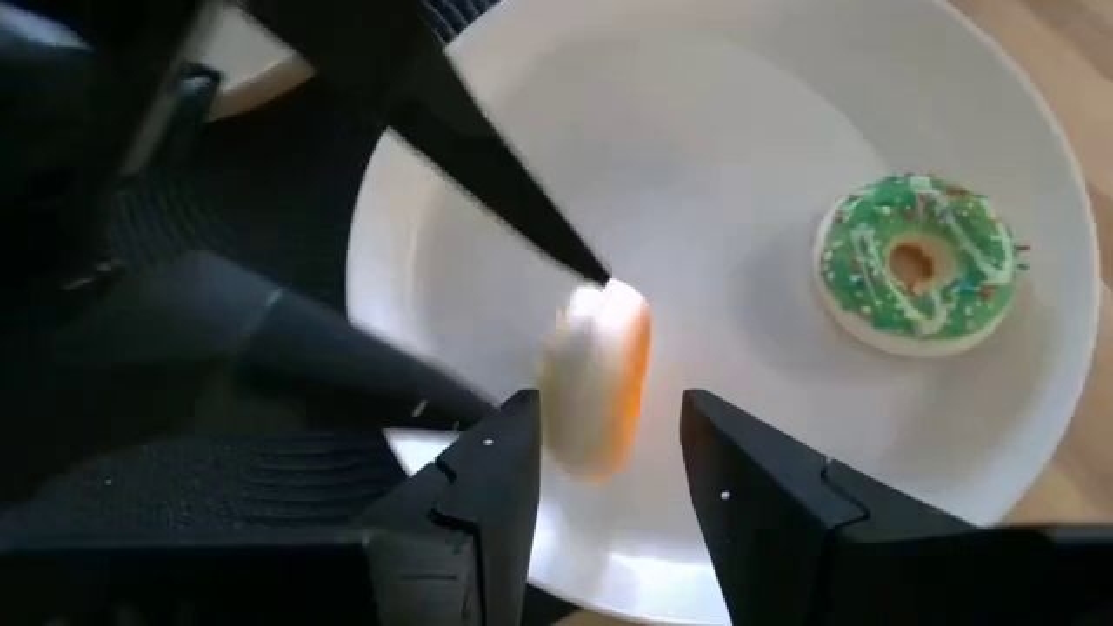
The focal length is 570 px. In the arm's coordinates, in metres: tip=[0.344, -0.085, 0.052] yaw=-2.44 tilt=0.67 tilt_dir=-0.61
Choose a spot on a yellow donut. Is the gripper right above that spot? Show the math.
Yellow donut: at (597, 376)
Going straight down, the gripper lands at: (628, 421)
Offset right in the picture ~ -0.006 m
Offset up in the picture ~ 0.009 m
Picture right, in the arm's axes = (cos(yaw), sin(yaw)) = (cos(-2.44), sin(-2.44)) = (-0.764, -0.645)
Picture up, in the arm's axes = (-sin(yaw), cos(yaw)) = (0.645, -0.764)
Move = offset right * picture right + offset up * picture up = -0.006 * (-0.764, -0.645) + 0.009 * (0.645, -0.764) = (0.010, -0.003) m
Target = tip + move = (0.344, -0.085) + (0.010, -0.003) = (0.354, -0.088) m
Distance to move = sqrt(0.010**2 + (-0.003)**2) = 0.010 m
Lined up (within 0.02 m)? 0.010 < 0.02, so yes
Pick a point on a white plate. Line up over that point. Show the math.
White plate: at (731, 105)
Going straight down, the gripper lands at: (628, 421)
Offset right in the picture ~ 0.032 m
Offset up in the picture ~ 0.103 m
Picture right, in the arm's axes = (cos(yaw), sin(yaw)) = (cos(-2.44), sin(-2.44)) = (-0.764, -0.645)
Picture up, in the arm's axes = (-sin(yaw), cos(yaw)) = (0.645, -0.764)
Move = offset right * picture right + offset up * picture up = 0.032 * (-0.764, -0.645) + 0.103 * (0.645, -0.764) = (0.042, -0.099) m
Target = tip + move = (0.344, -0.085) + (0.042, -0.099) = (0.386, -0.184) m
Distance to move = sqrt(0.042**2 + (-0.099)**2) = 0.108 m
Lined up before the move (within 0.02 m)? 0.108 >= 0.02, so no
